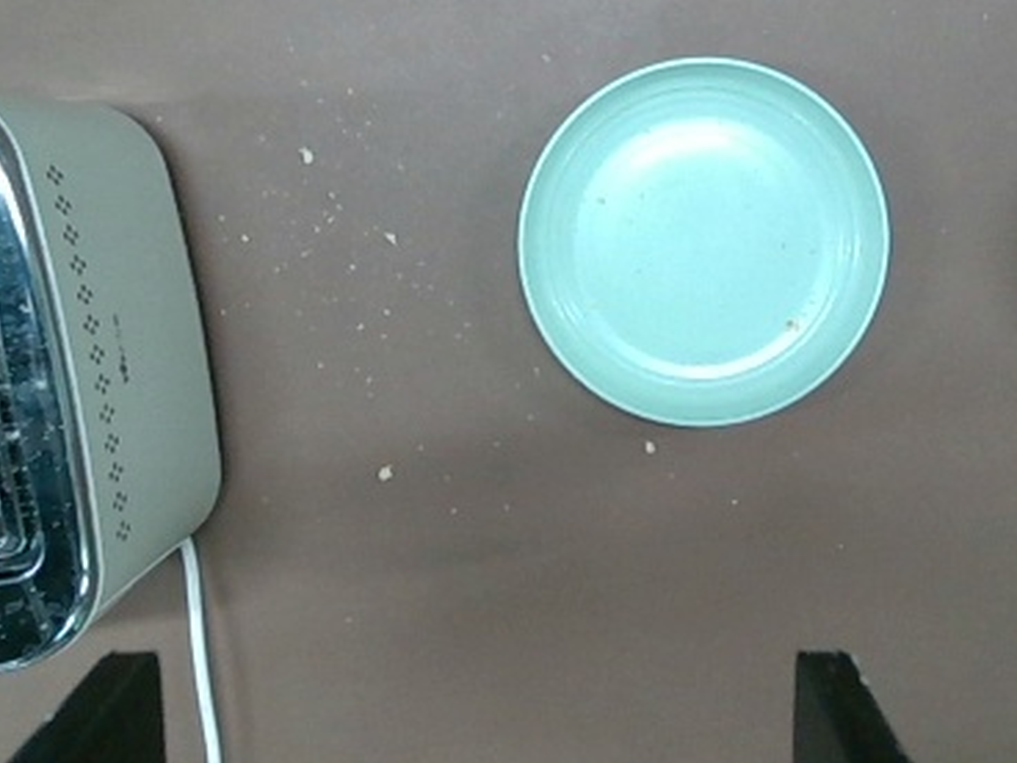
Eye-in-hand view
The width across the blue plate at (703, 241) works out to 0.201 meters.
